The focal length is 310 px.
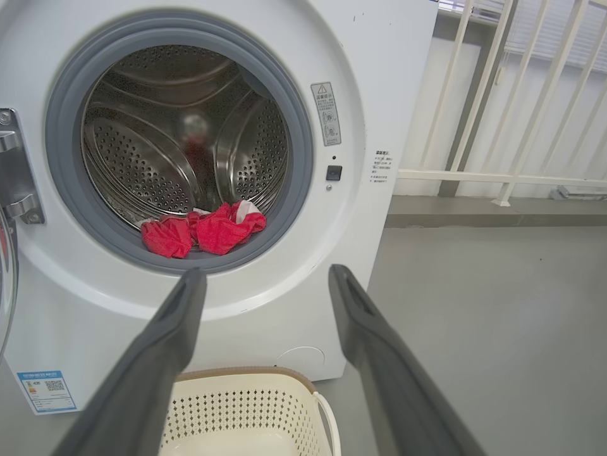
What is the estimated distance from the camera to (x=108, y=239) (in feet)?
1.288

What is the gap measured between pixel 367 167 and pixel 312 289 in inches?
8.29

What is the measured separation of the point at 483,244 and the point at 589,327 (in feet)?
1.732

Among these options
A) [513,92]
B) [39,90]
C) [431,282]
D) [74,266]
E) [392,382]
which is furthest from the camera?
[513,92]

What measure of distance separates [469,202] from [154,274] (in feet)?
5.656

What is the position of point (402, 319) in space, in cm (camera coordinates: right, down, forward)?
(28.0, 26.1, 88.3)

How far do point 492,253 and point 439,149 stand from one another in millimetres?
591

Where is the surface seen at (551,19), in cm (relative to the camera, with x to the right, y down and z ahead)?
(107.1, -89.9, 138.6)

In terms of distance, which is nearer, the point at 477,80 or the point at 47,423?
the point at 47,423

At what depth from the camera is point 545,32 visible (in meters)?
1.409

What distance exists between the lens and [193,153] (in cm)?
70.7

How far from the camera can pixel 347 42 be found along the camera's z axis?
36.4 centimetres

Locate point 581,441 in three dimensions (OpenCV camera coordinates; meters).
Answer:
(0.559, 0.427, 0.604)

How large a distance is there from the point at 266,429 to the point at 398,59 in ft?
2.002

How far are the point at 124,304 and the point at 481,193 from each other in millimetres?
1897

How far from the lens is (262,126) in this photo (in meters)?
0.722

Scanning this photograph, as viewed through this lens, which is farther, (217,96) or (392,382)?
(217,96)

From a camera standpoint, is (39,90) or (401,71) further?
(401,71)

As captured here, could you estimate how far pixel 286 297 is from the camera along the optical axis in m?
0.497

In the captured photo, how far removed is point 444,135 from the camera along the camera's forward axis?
161.2 cm

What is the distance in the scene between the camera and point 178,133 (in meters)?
0.684

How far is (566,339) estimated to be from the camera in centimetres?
89.7

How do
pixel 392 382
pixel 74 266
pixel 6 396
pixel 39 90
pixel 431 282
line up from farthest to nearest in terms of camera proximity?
1. pixel 431 282
2. pixel 6 396
3. pixel 74 266
4. pixel 39 90
5. pixel 392 382
